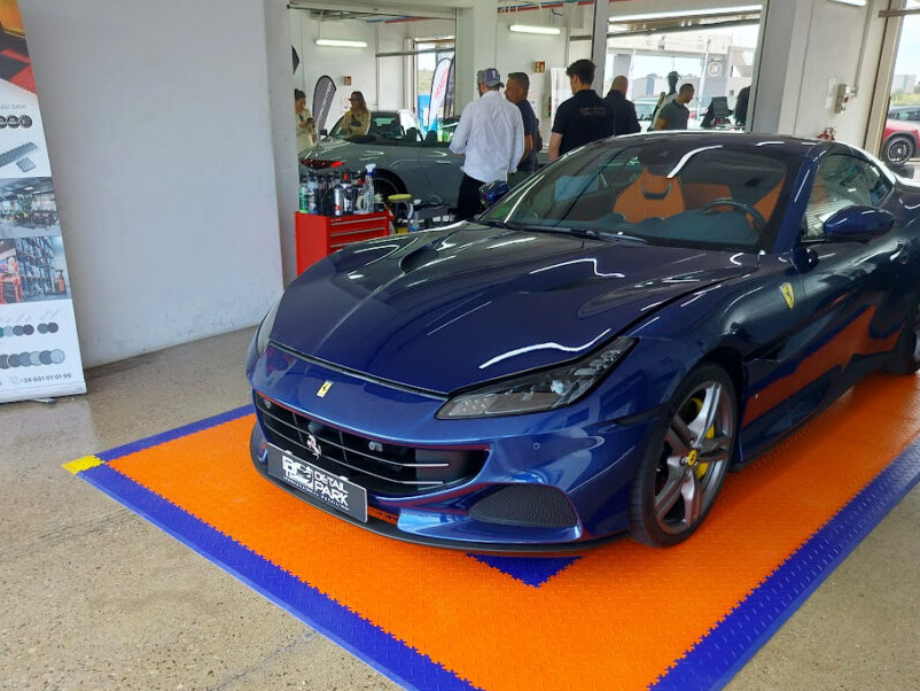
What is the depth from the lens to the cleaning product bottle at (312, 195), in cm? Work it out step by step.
Opposite edges: (313, 175), (310, 213)
True size across the view: about 25.4 cm
Size in pixels = sqrt((313 - 310)^2 + (213 - 175)^2) = 38 px
Focal length: about 800 px
Distance = focal length * true size / size in pixels = 800 * 25.4 / 38 = 534.7 cm
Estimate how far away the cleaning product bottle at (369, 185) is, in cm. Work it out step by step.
Opposite edges: (369, 164), (369, 212)
True size across the view: about 32.4 cm
Size in pixels = 212 - 164 = 48 px
Distance = focal length * true size / size in pixels = 800 * 32.4 / 48 = 540.0 cm
